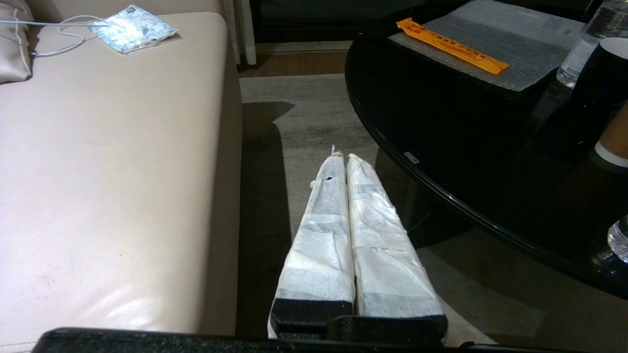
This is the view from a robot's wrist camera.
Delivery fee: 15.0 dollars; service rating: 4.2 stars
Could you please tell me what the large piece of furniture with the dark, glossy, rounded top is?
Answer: It is a round table with a shiny black top.
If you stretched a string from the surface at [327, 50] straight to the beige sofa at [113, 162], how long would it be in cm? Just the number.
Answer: 138.9
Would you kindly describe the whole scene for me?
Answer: The photo looks down at an indoor seating area, with a smooth pale seat on the left and a dark glossy table on the right. Between them, two gripper fingers wrapped in whitish tape point forward over a greyish floor. A few items, including a narrow orange packet and a clear bottle, rest on the table.
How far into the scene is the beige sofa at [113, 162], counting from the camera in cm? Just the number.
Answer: 43.5
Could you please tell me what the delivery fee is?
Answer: The delivery fee is 15.0 dollars.
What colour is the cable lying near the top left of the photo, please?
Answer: White
